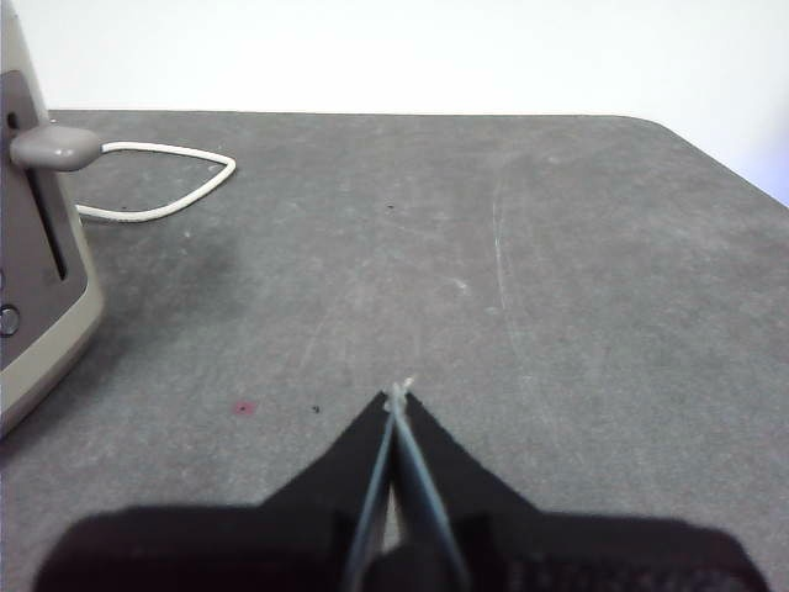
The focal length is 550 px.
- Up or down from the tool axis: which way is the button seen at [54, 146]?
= up
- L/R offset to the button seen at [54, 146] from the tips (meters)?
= 0.144 to the left
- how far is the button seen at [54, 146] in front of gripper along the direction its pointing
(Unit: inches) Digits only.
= 4.8
